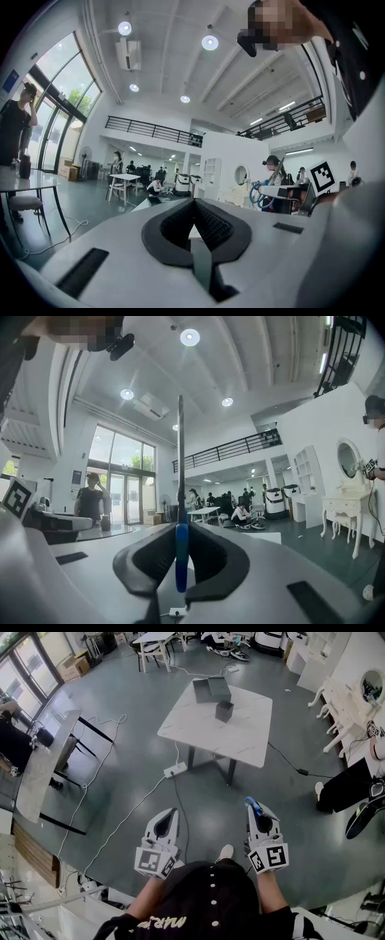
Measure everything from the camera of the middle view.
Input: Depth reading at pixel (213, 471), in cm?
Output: About 521 cm
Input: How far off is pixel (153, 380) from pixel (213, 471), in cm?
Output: About 498 cm
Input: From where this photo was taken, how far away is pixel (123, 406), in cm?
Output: About 413 cm
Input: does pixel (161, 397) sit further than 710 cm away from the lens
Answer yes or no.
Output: No
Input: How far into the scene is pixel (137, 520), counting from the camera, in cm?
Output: About 420 cm
